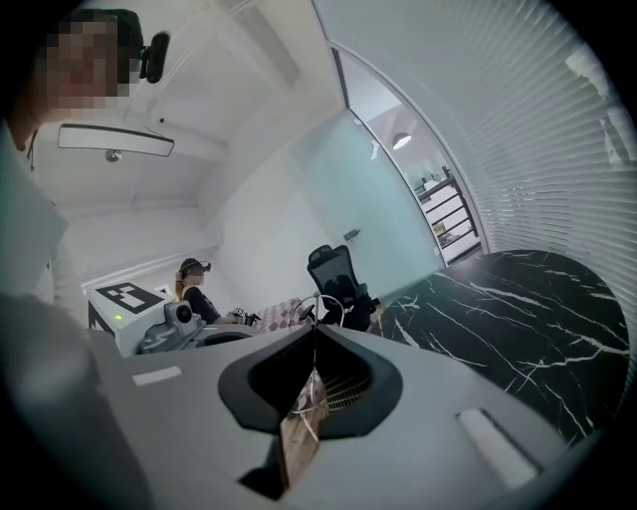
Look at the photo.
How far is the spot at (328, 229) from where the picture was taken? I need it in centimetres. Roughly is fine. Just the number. 182
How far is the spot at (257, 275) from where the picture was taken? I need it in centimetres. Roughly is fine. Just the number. 235
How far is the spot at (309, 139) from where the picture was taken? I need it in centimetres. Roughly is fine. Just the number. 164
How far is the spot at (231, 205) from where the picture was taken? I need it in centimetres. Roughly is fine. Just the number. 224
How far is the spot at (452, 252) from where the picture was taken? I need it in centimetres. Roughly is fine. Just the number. 169
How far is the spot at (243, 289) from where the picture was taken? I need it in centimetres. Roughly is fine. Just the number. 254
